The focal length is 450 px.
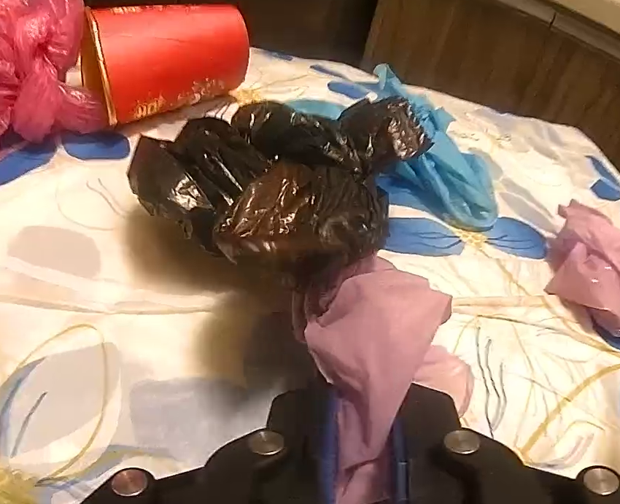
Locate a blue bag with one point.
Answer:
(439, 157)

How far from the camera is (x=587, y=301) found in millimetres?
162

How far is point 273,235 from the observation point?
0.369ft

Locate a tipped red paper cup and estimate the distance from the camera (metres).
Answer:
[169, 59], 0.200 metres

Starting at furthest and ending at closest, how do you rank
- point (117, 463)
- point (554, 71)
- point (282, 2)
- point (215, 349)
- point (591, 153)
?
point (282, 2)
point (554, 71)
point (591, 153)
point (215, 349)
point (117, 463)

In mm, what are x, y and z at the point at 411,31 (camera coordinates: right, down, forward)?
(180, -414, 758)

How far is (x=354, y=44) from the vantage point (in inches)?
32.31

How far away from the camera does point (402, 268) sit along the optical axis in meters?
0.170

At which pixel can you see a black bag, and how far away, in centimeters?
[271, 194], 12.1 centimeters

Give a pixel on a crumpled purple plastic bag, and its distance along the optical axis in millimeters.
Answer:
(373, 347), 97 millimeters

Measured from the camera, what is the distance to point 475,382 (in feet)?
0.443

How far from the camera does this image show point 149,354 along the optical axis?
0.410 feet

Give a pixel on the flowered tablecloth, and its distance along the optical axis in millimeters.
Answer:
(1, 354), 110 millimeters

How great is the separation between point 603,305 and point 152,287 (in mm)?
173

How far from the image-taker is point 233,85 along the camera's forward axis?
242 mm

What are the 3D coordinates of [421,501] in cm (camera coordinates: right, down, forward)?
(1.8, 4.3, 6.8)

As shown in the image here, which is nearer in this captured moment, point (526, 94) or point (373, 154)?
point (373, 154)

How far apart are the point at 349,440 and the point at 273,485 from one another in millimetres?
24

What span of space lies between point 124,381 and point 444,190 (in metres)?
0.156

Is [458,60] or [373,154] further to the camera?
[458,60]

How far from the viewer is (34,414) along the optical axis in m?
0.101

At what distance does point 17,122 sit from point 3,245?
6.9 cm
